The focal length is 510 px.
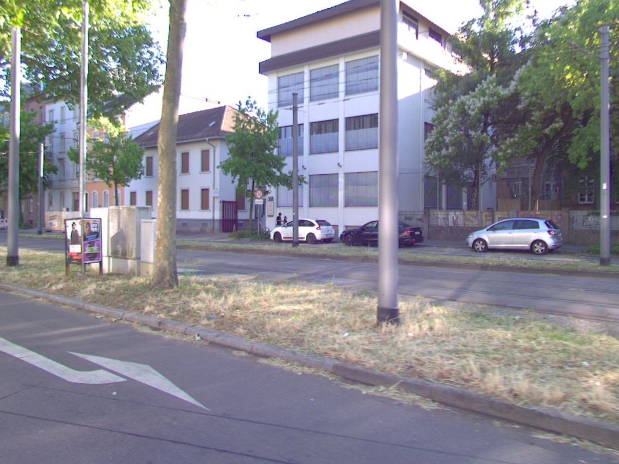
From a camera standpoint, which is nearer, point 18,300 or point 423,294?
point 18,300

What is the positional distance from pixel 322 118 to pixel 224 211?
12745mm

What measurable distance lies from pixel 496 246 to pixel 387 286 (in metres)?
13.0

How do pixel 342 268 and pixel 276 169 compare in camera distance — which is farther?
pixel 276 169

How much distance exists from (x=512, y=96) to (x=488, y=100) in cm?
123

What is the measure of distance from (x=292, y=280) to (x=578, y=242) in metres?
18.9

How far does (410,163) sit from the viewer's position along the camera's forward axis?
3407 centimetres

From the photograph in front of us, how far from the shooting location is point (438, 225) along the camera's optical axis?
3044cm

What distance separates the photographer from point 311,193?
36.5 metres

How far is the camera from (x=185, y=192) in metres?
45.6

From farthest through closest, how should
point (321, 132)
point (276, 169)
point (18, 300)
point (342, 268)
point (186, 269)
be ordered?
point (321, 132) > point (276, 169) > point (342, 268) > point (18, 300) > point (186, 269)

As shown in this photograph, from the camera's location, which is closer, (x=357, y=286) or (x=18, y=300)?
(x=18, y=300)

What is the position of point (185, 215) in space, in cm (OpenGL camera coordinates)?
(-1101, 143, -4570)

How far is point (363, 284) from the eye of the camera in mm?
11867

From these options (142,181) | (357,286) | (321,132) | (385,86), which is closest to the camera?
(385,86)

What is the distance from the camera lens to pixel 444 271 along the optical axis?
14891 mm

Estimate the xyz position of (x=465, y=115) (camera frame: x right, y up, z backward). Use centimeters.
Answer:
(831, 606, -2674)

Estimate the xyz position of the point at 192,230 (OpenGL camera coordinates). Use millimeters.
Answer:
(-10291, 166, -45187)

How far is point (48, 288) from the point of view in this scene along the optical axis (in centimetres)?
960

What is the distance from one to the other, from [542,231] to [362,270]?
10.3 metres

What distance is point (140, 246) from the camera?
10.7 m

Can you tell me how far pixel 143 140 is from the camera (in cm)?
5306

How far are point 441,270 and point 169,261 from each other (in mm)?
9330
